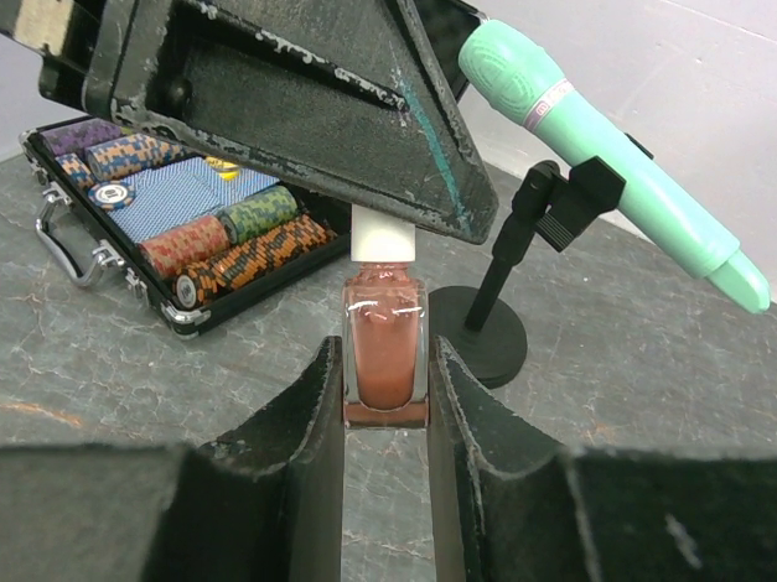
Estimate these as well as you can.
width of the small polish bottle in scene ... 1.9 centimeters.
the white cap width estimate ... 1.6 centimeters.
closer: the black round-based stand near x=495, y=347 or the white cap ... The white cap.
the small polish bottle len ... 4.9 centimeters.
